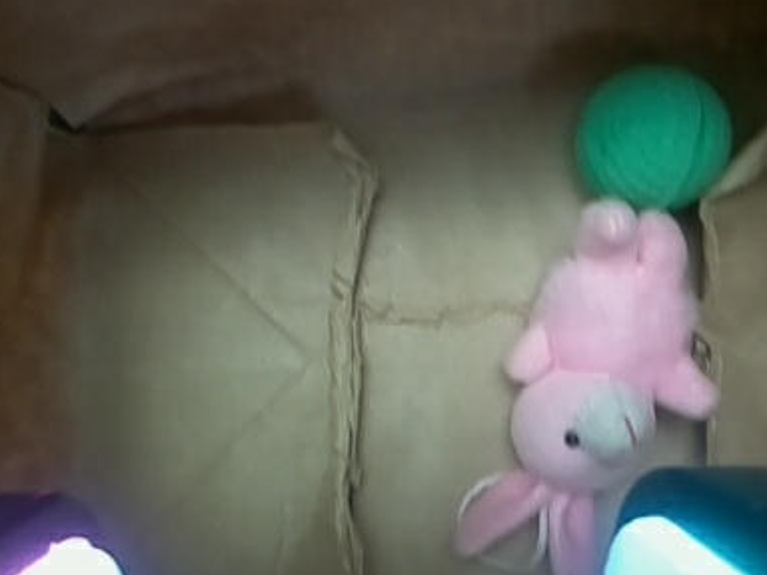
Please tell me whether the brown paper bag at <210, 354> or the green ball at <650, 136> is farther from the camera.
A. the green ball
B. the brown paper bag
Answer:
B
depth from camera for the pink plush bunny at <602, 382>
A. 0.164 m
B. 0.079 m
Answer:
A
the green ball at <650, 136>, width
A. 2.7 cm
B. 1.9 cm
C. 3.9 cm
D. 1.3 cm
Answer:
C
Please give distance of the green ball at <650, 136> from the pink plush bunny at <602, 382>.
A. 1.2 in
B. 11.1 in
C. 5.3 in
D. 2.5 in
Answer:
D
